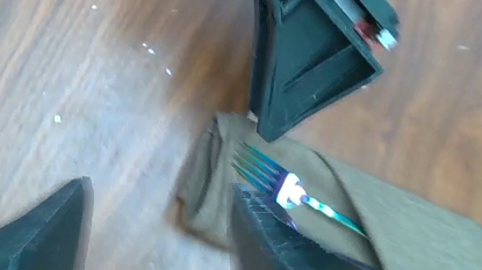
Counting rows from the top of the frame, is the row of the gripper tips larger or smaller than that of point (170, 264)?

smaller

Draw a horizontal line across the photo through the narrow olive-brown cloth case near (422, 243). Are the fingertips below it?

no

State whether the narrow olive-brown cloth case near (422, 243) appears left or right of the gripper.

right

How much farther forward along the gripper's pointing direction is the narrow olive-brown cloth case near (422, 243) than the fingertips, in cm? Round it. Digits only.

7

